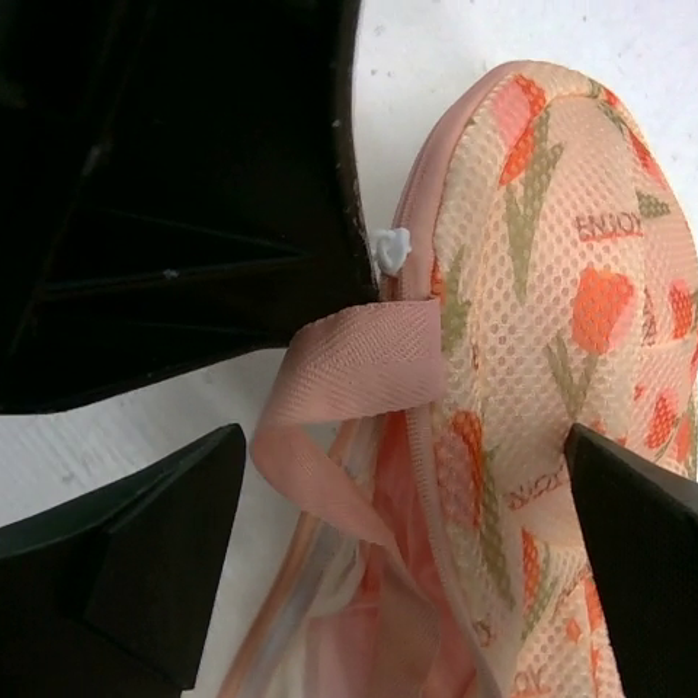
the bag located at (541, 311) left or right of hand - Right.
